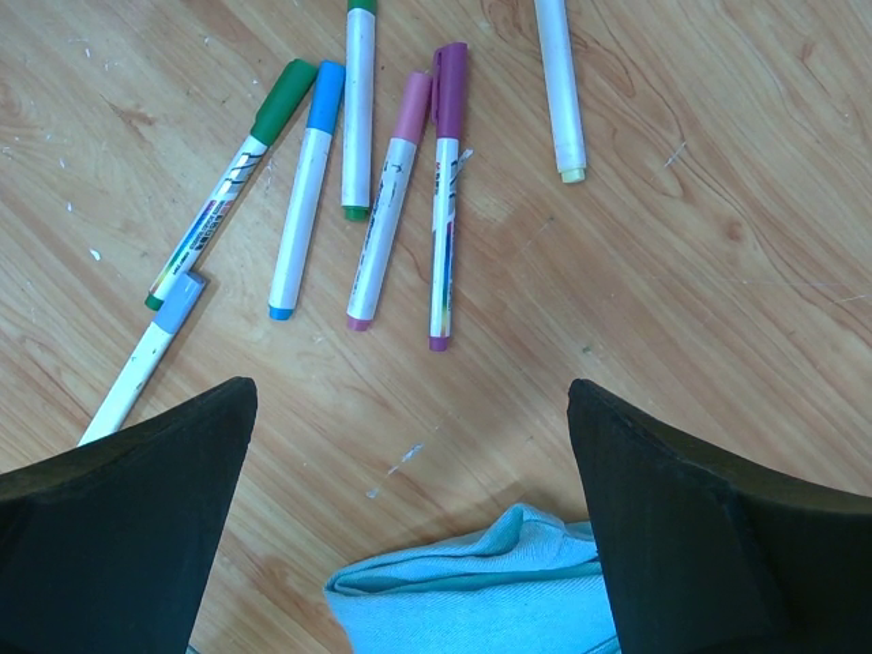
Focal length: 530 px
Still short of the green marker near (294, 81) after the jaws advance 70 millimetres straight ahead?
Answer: Yes.
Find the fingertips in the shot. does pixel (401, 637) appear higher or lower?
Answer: In the shot, pixel (401, 637) appears lower than the fingertips.
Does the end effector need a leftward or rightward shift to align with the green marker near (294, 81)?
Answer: Left, as far as I can tell.
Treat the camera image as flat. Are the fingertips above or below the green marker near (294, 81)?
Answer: In the camera image, the fingertips are below the green marker near (294, 81).
